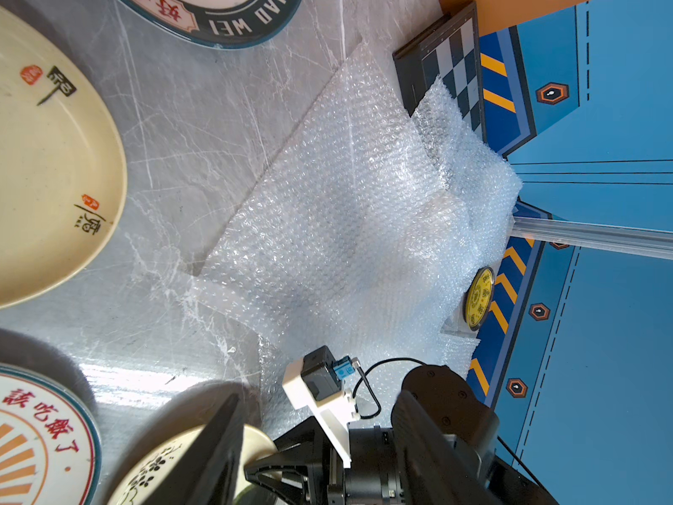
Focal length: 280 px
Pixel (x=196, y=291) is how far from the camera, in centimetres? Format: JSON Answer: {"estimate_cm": 23.9}
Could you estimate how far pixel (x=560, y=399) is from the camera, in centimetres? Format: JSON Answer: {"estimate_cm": 69.7}
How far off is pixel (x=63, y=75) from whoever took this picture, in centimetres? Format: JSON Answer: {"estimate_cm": 15.0}
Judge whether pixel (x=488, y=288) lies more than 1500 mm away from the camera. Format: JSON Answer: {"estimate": false}
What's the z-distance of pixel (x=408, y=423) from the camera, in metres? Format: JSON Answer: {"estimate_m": 0.090}
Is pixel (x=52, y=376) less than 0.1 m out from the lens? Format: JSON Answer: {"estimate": false}
